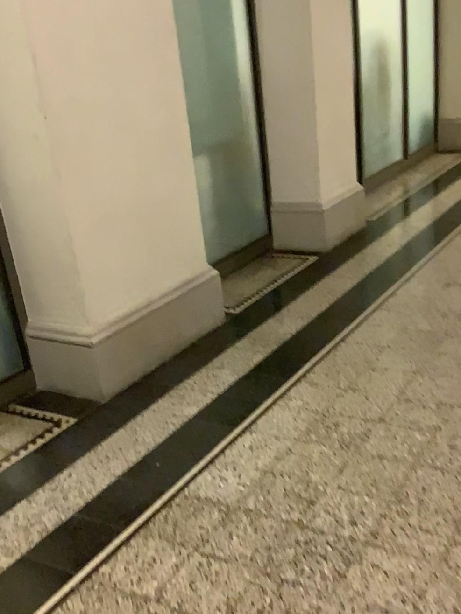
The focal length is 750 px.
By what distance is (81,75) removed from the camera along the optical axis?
2.73m

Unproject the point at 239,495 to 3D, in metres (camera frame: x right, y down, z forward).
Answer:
(0.03, 0.55, 2.15)

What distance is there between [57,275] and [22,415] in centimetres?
54

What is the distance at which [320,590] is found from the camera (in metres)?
1.75

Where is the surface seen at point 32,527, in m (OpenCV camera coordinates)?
(-0.57, 0.63, 2.13)

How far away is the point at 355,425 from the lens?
2448 millimetres

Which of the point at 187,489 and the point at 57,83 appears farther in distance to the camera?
the point at 57,83

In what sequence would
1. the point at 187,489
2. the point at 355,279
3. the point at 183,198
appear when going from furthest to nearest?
1. the point at 355,279
2. the point at 183,198
3. the point at 187,489

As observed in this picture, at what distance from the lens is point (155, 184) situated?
313 cm

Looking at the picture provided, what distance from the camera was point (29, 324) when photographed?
118 inches

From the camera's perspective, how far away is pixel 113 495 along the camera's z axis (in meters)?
2.22

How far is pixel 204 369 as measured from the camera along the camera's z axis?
2.99 meters

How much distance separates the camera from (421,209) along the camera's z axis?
16.1 ft

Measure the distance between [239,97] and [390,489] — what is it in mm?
2846

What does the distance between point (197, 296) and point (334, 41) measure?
201 centimetres

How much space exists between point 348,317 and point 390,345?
36cm

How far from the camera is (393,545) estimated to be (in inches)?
73.8

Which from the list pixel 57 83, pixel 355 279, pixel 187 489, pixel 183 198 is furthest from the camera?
pixel 355 279

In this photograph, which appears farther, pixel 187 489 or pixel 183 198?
pixel 183 198

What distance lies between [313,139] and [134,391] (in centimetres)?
219

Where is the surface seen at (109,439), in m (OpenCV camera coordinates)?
(-0.41, 0.46, 2.55)

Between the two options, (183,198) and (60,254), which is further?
(183,198)

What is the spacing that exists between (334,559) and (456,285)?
202 cm
